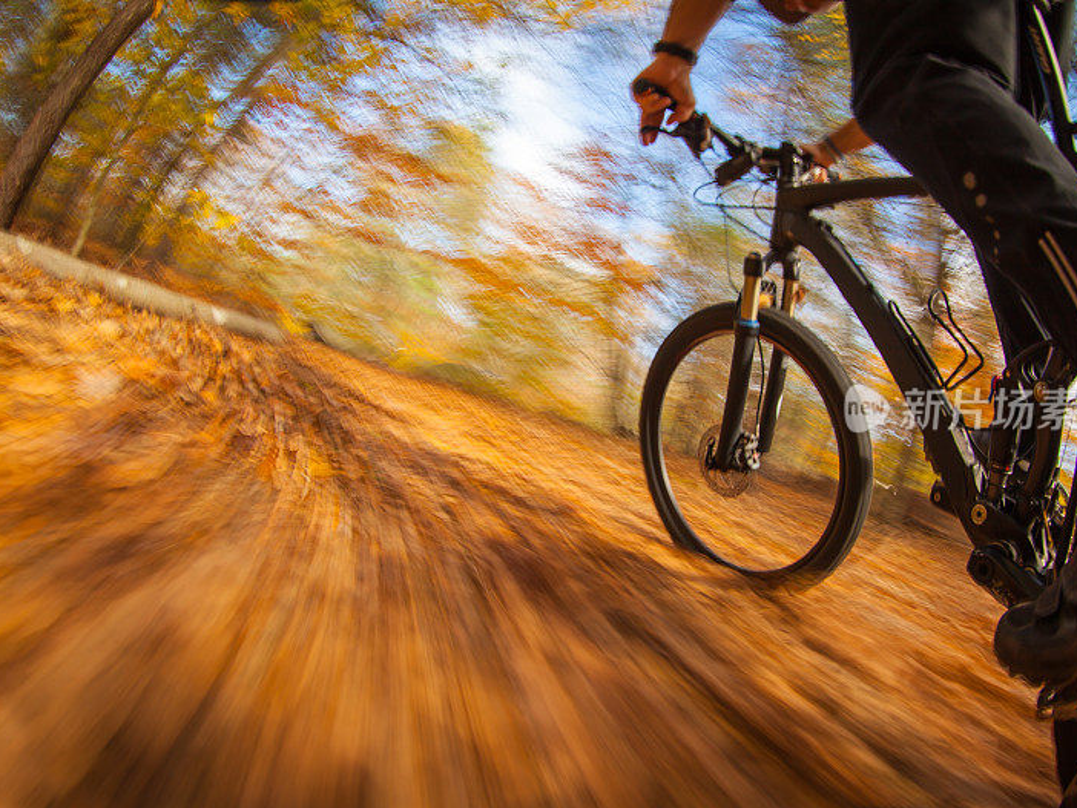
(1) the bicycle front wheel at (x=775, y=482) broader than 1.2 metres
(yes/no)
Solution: No
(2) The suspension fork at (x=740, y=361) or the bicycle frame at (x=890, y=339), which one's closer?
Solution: The bicycle frame
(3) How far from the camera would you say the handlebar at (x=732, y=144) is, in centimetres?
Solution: 136.2 centimetres
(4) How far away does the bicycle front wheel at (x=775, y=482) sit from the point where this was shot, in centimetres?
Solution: 143.0 centimetres
